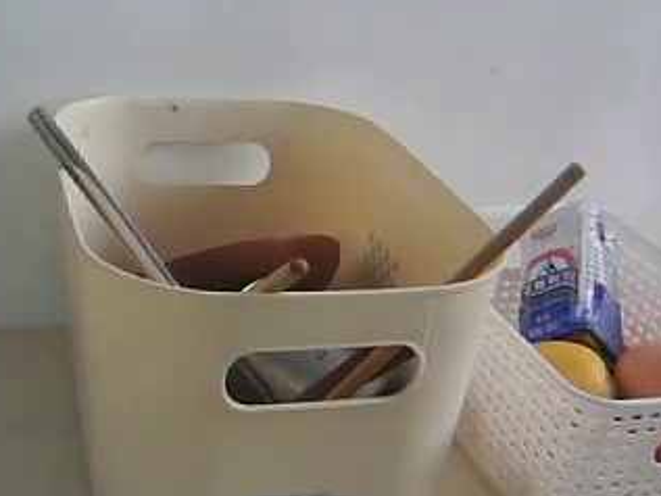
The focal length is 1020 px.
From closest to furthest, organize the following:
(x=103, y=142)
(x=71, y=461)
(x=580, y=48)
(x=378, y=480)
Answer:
(x=378, y=480) < (x=71, y=461) < (x=103, y=142) < (x=580, y=48)

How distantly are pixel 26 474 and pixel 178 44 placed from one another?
9.16 inches

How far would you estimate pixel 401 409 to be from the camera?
0.400 m

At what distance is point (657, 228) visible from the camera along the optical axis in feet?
2.340

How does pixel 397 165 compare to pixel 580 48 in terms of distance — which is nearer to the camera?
pixel 397 165

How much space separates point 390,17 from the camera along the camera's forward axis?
577mm

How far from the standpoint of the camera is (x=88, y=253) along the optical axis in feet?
1.218

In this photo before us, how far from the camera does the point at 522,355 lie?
18.56 inches

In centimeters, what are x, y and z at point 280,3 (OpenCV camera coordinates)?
(-2.7, -13.0, 55.2)

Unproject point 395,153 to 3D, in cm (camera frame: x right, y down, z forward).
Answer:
(3.4, -5.0, 54.2)

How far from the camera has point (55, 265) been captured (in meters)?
0.576

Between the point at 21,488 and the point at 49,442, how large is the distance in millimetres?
37

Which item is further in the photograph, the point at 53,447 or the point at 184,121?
the point at 184,121

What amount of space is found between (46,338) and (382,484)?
9.86 inches

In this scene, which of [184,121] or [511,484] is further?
[184,121]

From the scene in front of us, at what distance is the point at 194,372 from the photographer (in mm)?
365

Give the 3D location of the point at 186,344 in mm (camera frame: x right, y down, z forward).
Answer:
(-51, 34, 360)

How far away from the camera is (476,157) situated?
0.640 metres

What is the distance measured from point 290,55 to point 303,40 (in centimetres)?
1.0

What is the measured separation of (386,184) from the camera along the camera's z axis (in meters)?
0.546

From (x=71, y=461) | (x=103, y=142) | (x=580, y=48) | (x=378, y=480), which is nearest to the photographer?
(x=378, y=480)

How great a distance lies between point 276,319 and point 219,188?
0.249 m

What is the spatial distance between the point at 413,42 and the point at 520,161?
114 millimetres
